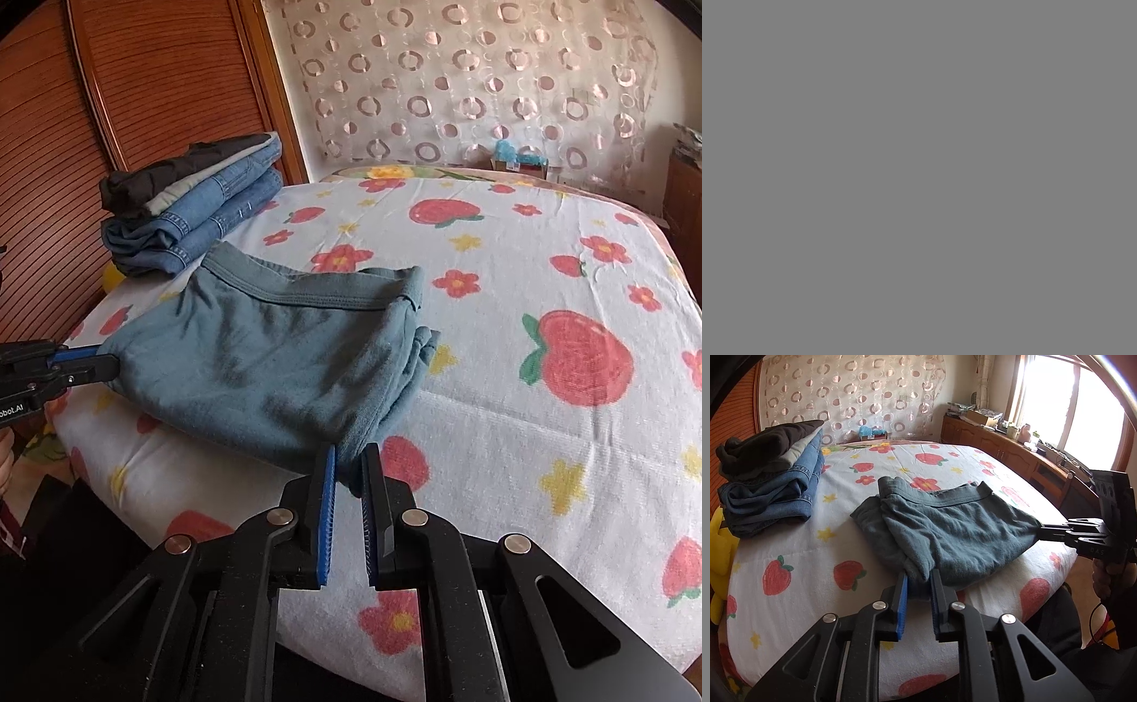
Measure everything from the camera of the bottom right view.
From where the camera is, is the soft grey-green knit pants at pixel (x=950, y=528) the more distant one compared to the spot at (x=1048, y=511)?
No.

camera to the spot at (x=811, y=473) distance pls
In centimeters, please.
About 20 centimeters.

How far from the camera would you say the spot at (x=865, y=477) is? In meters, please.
About 0.29 meters.

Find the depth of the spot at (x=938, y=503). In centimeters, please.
About 21 centimeters.

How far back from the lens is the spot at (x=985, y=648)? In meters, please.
About 0.05 meters.

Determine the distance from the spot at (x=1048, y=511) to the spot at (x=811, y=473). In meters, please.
About 0.49 meters.

